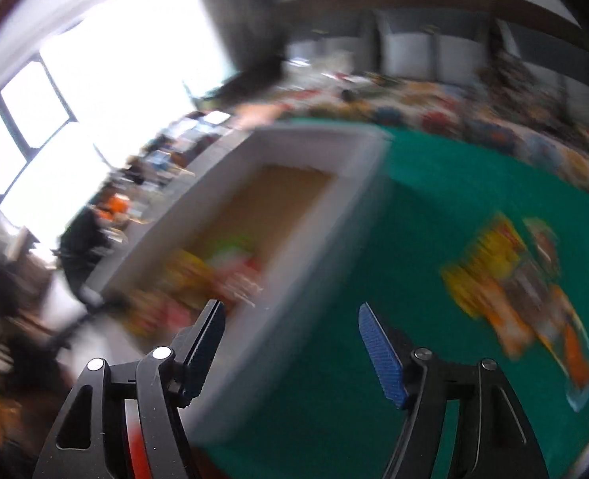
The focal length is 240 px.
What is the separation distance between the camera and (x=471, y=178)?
356mm

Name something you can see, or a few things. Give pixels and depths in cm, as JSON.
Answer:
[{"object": "green tablecloth", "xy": [431, 199], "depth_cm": 35.5}, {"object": "white box", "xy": [313, 236], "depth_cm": 24.9}]

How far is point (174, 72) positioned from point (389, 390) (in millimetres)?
3053

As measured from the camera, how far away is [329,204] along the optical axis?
0.887 feet

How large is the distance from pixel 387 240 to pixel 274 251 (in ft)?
0.546

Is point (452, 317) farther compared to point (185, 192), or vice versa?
point (185, 192)

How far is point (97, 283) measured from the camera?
0.323 metres

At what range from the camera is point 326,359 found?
0.256 metres

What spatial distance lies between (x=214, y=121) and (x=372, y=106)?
0.613m

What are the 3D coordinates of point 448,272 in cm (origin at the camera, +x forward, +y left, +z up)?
(27.2, -20.2, -4.3)

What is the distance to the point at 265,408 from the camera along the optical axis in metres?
0.232

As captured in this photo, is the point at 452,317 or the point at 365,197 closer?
the point at 452,317

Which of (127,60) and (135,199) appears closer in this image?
(135,199)

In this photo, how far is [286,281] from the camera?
8.82 inches

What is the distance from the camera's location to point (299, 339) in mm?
278

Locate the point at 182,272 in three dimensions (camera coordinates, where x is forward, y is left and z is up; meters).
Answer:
(0.335, 0.167, -0.050)

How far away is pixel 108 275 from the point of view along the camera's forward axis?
1.098 feet

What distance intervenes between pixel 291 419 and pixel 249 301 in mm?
161
